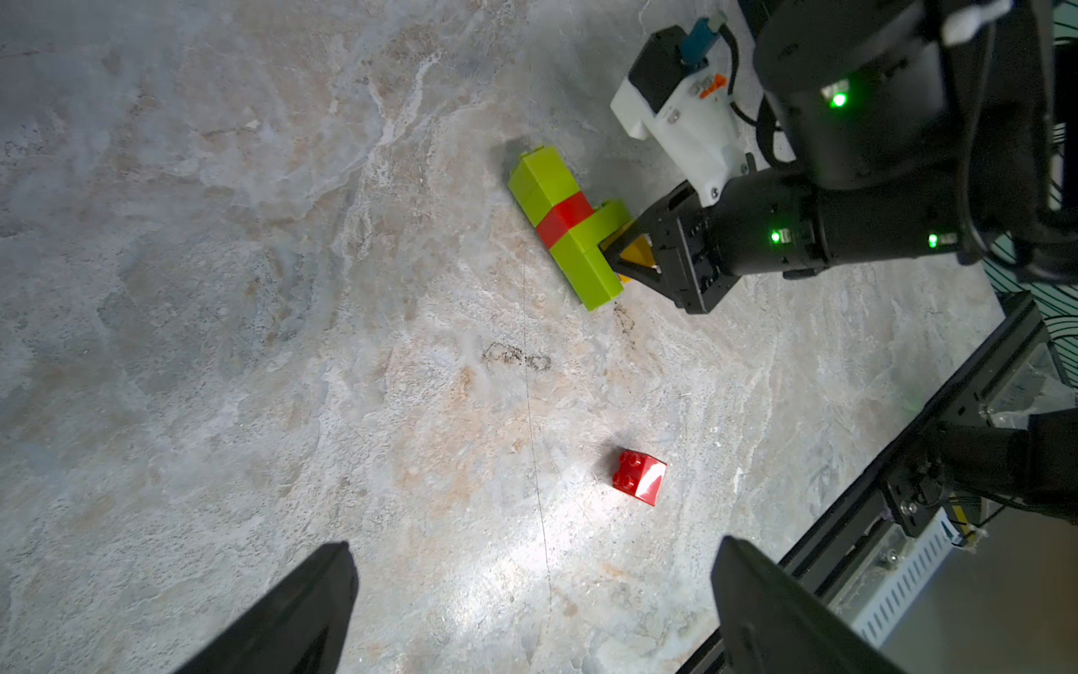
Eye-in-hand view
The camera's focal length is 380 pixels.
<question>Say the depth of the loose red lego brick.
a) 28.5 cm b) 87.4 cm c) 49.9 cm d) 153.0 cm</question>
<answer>a</answer>
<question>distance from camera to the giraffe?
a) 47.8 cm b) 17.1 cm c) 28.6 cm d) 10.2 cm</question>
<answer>c</answer>
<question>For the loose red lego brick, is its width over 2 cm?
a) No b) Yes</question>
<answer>b</answer>
